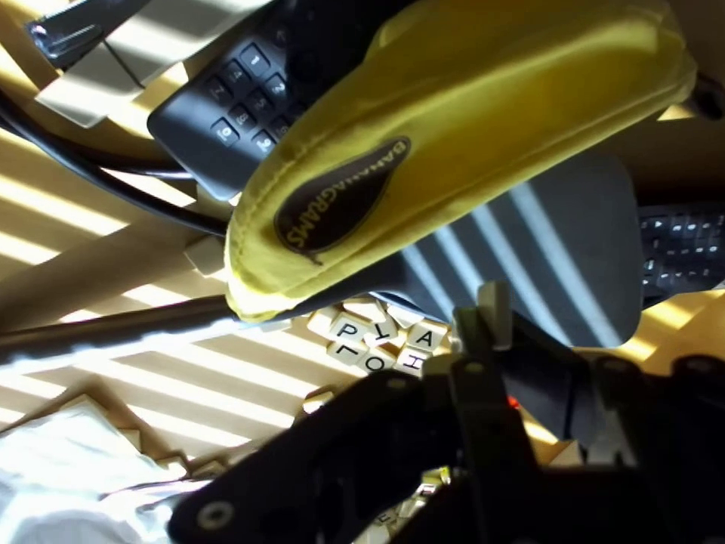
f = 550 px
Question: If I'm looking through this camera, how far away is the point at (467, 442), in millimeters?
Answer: Roughly 93 millimeters from the viewpoint.

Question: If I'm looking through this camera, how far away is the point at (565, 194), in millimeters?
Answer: Roughly 224 millimeters from the viewpoint.

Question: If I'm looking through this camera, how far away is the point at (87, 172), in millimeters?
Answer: Roughly 243 millimeters from the viewpoint.

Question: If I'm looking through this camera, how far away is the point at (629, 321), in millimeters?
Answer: Roughly 237 millimeters from the viewpoint.

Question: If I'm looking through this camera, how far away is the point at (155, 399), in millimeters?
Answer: Roughly 332 millimeters from the viewpoint.

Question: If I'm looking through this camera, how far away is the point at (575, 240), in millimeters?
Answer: Roughly 231 millimeters from the viewpoint.

